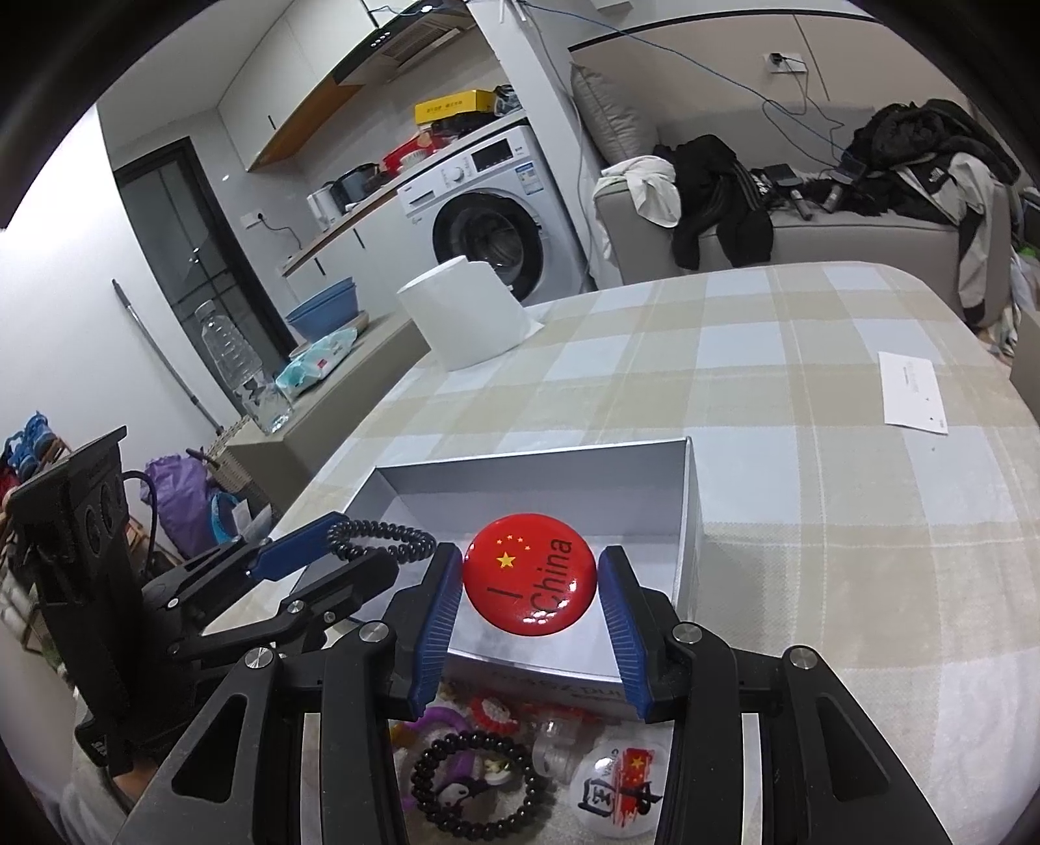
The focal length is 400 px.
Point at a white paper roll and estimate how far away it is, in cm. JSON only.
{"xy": [467, 315], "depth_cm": 44.1}
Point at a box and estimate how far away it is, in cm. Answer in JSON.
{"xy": [634, 494], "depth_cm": 17.8}
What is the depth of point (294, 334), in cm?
201.7
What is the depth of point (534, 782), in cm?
11.6
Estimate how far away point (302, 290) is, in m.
1.93
